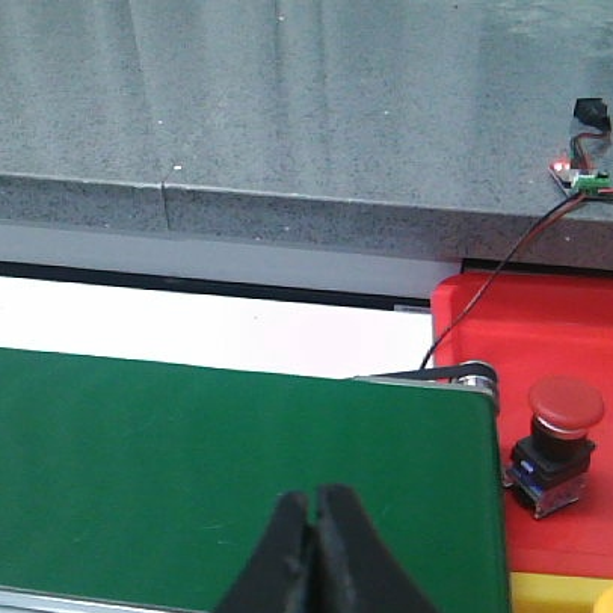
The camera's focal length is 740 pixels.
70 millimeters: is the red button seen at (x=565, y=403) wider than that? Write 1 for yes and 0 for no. 0
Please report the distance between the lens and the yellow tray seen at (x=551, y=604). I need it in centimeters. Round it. Roughly 35 centimeters.
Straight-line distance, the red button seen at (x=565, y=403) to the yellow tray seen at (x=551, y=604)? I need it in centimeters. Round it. Roughly 10 centimeters.
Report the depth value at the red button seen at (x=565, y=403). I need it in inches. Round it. Roughly 15 inches.
